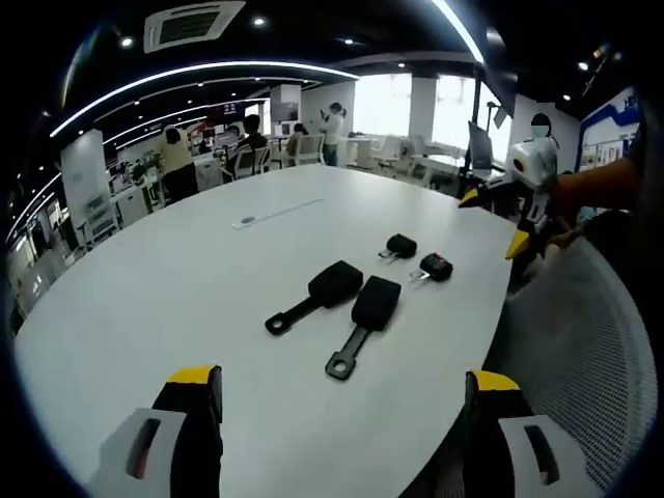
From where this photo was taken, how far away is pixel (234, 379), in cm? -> 20.8 cm
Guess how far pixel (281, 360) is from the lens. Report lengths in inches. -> 9.3 in
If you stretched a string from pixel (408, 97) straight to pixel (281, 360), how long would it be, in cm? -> 506.3 cm
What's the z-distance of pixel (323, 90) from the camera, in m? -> 4.630 m
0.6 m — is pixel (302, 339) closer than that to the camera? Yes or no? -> yes
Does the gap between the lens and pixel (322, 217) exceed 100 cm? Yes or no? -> no
